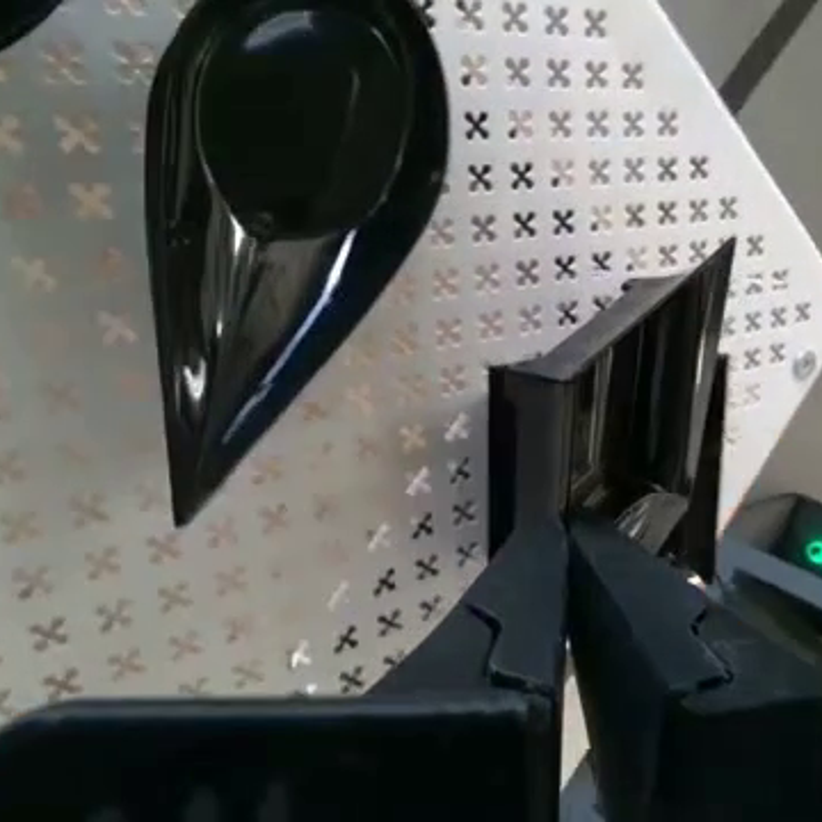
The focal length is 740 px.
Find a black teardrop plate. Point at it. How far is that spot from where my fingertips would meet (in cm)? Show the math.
Where the fingertips would meet: at (571, 539), depth ≈ 10.9 cm
Black teardrop plate: at (295, 113), depth ≈ 13.0 cm
Ahead = object depth - fingertip depth = 13.0 - 10.9 = 2.1 cm
Right of the fingertips ≈ -4.7 cm
Down from the fingertips ≈ -7.2 cm
Distance = √(ahead² + right² + down²) = √(2.1² + (-4.7)² + (-7.2)²) = 8.9 cm
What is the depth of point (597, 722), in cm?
8.3
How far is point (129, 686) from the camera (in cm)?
15.2
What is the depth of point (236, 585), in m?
0.160
